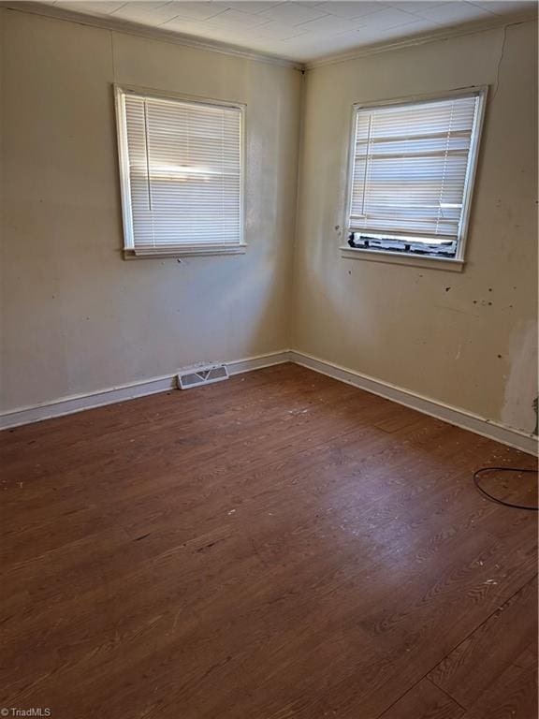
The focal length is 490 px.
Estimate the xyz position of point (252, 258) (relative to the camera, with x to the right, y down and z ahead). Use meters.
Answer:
(-0.15, -0.87, 4.21)

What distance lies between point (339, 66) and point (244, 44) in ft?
2.54

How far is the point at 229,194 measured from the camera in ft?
12.8

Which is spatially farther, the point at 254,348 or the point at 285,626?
the point at 254,348

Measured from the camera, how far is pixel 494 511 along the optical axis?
2.53m

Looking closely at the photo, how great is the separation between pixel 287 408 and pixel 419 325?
1.15m

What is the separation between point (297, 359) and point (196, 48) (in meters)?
2.65

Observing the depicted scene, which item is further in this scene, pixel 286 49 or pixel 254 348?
pixel 254 348

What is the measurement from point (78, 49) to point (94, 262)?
4.20ft

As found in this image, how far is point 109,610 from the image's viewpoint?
1.88m

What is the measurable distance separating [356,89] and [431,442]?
265 centimetres

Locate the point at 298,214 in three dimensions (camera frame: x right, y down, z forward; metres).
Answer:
(0.26, -1.30, 4.40)

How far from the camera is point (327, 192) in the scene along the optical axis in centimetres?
408

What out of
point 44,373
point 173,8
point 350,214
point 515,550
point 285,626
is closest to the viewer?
point 285,626

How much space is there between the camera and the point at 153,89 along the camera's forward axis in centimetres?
329

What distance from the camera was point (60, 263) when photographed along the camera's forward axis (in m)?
3.21

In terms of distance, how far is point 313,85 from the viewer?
13.2 feet

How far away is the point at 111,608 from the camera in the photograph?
6.18 feet

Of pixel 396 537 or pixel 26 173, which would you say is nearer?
pixel 396 537

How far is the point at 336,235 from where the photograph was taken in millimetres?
4090

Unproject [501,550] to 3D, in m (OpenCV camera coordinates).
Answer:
(1.07, 0.88, 2.25)

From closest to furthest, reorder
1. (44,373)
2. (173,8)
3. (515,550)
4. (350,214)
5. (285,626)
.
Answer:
(285,626)
(515,550)
(173,8)
(44,373)
(350,214)

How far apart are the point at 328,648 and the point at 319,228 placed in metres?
3.30
